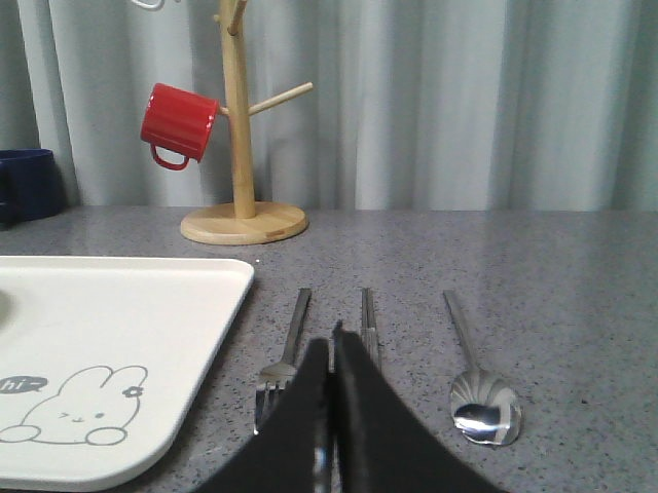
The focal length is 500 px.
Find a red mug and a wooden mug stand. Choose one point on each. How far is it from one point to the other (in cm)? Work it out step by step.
Red mug: pixel (179, 117), depth ~ 52.4 cm
Wooden mug stand: pixel (248, 221), depth ~ 59.2 cm
Gap in the image plane ~ 12.1 cm
Depth gap = 59.2 - 52.4 = 6.8 cm
Straight-line distance = sqrt(gap in the image plane**2 + depth gap**2) = sqrt(12.1**2 + 6.8**2) = 13.9 cm
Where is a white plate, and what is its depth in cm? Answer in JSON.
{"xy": [110, 341], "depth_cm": 35.4}
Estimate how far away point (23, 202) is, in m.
0.632
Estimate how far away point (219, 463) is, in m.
0.247
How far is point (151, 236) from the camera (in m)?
0.577
